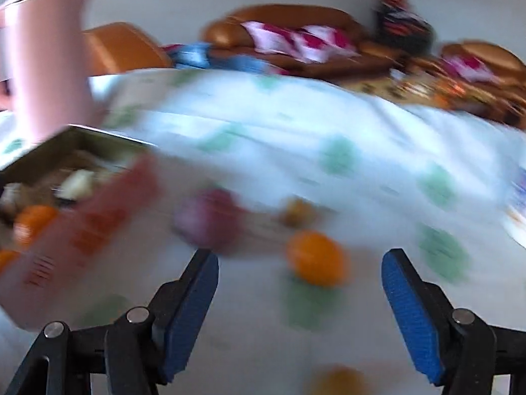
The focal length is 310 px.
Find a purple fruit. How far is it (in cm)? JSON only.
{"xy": [209, 220], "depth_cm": 20.0}
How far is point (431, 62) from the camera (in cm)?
303.7
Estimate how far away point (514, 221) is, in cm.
25.6
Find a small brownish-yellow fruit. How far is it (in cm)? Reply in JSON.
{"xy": [340, 386], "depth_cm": 12.7}
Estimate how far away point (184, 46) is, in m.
1.44
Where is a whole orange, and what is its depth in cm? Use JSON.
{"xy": [315, 257], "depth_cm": 19.8}
